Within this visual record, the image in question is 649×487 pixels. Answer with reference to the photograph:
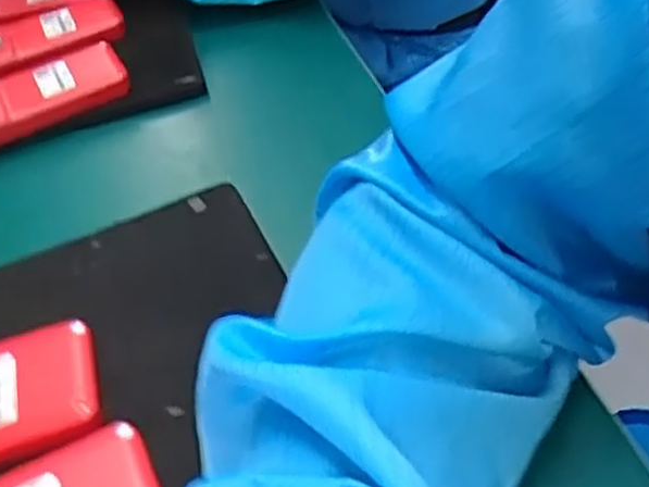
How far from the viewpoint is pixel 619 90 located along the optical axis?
0.900 ft

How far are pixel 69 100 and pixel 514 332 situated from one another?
1.286 feet

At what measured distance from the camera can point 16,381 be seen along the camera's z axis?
384 millimetres

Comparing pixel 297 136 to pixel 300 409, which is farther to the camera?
pixel 297 136

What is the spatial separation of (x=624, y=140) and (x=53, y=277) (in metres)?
0.317

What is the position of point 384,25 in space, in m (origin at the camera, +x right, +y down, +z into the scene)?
(0.066, -0.244, 0.888)

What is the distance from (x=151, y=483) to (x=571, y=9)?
0.250m

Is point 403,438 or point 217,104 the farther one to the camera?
point 217,104

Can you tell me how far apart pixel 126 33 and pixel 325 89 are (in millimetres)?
170

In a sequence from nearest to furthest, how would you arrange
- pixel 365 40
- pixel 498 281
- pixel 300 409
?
pixel 300 409
pixel 498 281
pixel 365 40

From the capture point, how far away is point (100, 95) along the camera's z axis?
574 millimetres

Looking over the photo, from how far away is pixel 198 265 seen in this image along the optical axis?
0.460 m

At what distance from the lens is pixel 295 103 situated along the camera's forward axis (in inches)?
24.15

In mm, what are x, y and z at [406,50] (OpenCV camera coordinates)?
(91, -216, 891)

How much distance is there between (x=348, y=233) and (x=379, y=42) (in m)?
0.610

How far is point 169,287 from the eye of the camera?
0.455 m

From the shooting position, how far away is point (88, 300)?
17.42 inches

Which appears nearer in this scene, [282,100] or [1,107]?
[1,107]

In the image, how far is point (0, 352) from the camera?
0.397m

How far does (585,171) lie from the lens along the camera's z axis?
286mm

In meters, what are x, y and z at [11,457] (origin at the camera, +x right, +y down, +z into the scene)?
(-0.143, 0.097, 0.362)

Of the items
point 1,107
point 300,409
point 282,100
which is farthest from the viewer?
point 282,100

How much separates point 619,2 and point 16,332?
12.70 inches
